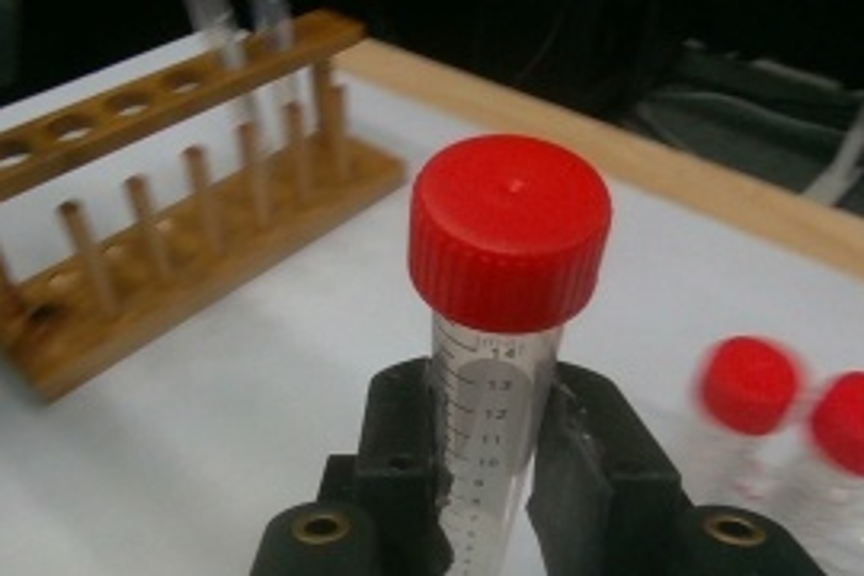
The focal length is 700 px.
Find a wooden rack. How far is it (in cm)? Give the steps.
Position in the image: (72, 318)
Edges: (116, 89), (202, 306)
Span in the image = sqrt((202 - 116)^2 + (306 - 89)^2) = 233 px
Actual span: about 10.6 cm
Distance = focal length * actual span / span in the image = 700 * 10.6 / 233 = 31.8 cm
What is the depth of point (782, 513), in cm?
15.9
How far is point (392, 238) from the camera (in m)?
0.387
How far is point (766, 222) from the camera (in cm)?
43.8
